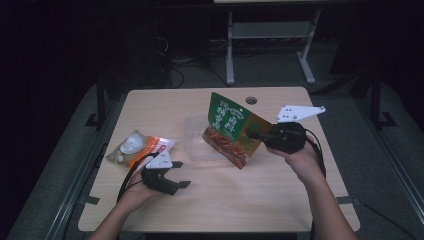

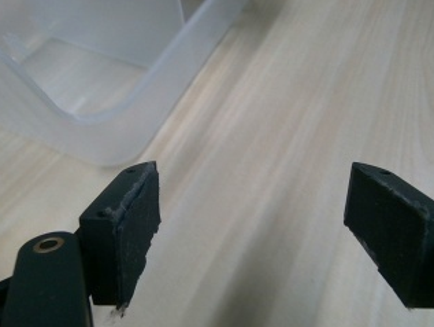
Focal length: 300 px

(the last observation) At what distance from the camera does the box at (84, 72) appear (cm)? roughly 21.6 centimeters
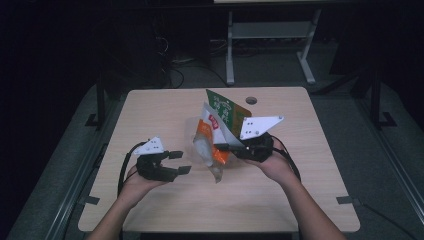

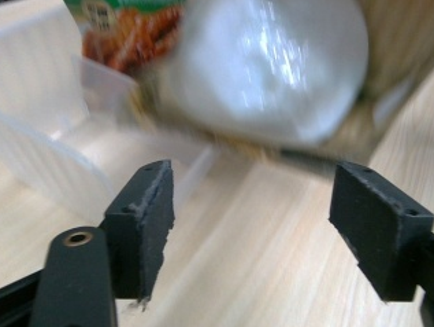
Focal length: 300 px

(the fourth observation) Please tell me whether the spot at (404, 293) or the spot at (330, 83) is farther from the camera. the spot at (330, 83)
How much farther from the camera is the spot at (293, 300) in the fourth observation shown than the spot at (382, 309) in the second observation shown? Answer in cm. 5.9 centimeters
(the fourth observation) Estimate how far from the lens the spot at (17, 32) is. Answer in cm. roughly 19.9 centimeters
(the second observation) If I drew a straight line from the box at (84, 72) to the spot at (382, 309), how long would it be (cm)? roughly 23.1 centimeters
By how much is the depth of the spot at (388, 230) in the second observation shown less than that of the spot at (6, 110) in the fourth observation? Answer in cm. 13.4 centimeters
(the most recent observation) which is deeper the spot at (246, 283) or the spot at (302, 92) the spot at (246, 283)
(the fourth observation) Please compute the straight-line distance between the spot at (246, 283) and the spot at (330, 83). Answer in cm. roughly 13.4 centimeters
